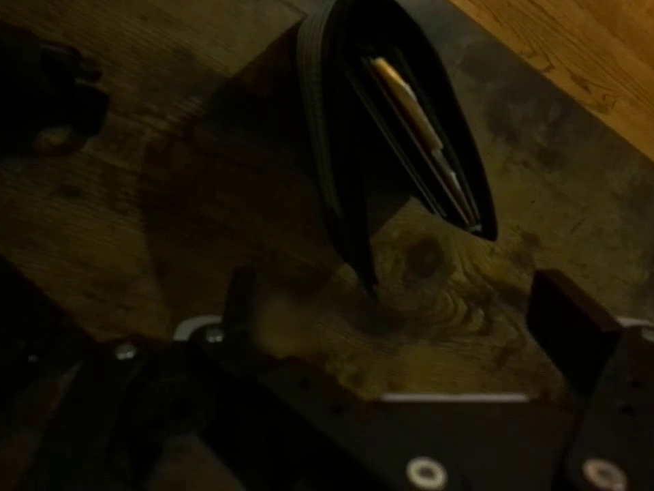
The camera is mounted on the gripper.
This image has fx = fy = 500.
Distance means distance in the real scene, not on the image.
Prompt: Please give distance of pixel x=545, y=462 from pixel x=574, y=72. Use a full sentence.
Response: As the crow flies, pixel x=545, y=462 to pixel x=574, y=72 is 146.3 centimetres.

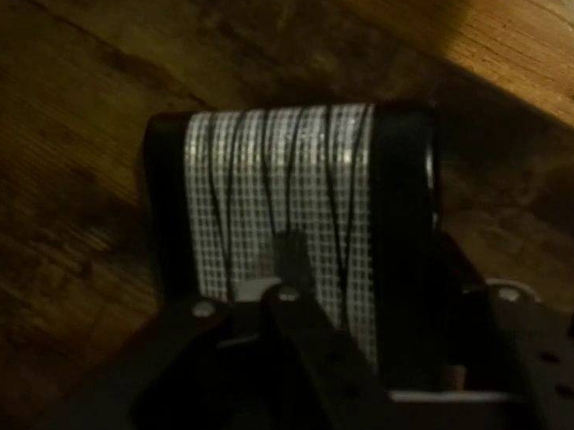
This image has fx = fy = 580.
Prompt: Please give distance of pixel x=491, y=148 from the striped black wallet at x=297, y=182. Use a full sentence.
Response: As the crow flies, pixel x=491, y=148 to the striped black wallet at x=297, y=182 is 6.3 centimetres.

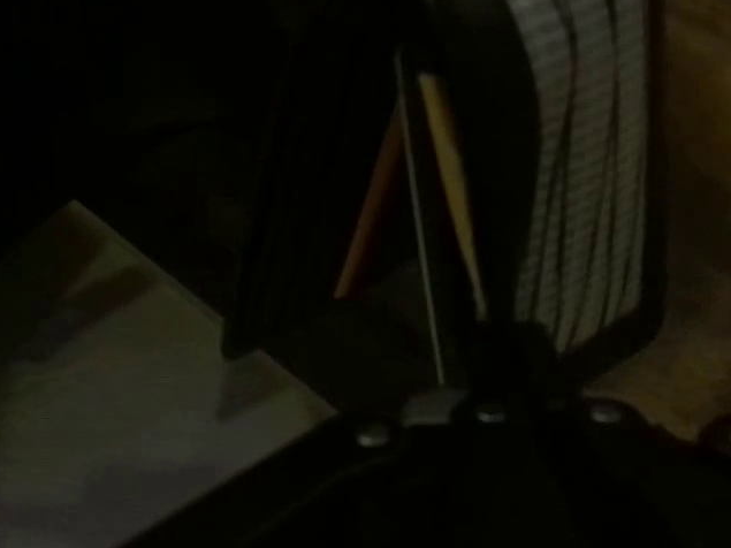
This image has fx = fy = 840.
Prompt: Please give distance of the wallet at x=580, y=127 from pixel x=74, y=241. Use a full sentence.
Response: As the crow flies, the wallet at x=580, y=127 to pixel x=74, y=241 is 31.7 centimetres.

